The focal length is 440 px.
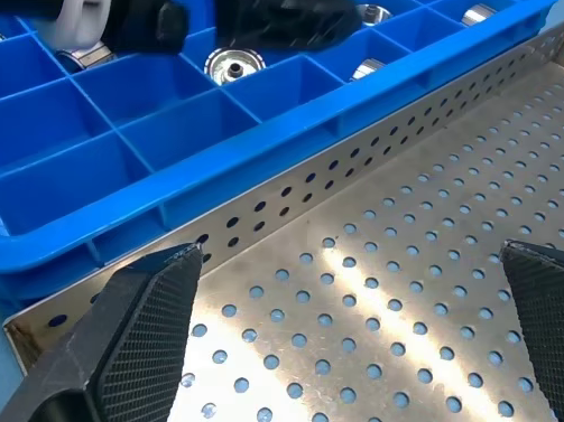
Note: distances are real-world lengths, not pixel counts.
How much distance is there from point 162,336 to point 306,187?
6.26 inches

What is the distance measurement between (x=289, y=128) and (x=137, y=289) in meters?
0.14

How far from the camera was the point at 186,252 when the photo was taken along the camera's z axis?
3.71 inches

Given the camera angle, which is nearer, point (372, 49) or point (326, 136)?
point (326, 136)

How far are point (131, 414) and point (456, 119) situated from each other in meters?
0.30

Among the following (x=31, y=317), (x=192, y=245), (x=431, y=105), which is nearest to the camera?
(x=192, y=245)

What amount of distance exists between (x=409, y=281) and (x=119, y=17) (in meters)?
0.17

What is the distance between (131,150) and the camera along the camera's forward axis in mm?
208

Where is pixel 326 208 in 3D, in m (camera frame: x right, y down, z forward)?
(0.025, -0.001, 0.248)

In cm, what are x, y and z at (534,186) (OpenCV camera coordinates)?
(15.7, -1.5, 27.0)

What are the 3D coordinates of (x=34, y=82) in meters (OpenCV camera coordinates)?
(-0.147, -0.077, 0.269)

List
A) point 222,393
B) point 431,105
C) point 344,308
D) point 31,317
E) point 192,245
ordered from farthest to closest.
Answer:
point 431,105 → point 344,308 → point 222,393 → point 31,317 → point 192,245

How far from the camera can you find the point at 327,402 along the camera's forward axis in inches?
7.18

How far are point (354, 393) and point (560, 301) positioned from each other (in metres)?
0.12

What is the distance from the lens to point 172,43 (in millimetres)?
174

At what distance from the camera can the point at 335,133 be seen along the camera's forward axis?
0.22m

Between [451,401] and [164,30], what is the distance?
0.19 meters

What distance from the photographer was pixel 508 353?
0.20 metres

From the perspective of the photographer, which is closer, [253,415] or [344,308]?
[253,415]

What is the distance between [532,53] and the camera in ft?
1.08

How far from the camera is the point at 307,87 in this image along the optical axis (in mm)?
282

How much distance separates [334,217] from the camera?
24.4 centimetres

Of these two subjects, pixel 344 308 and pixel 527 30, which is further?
pixel 527 30
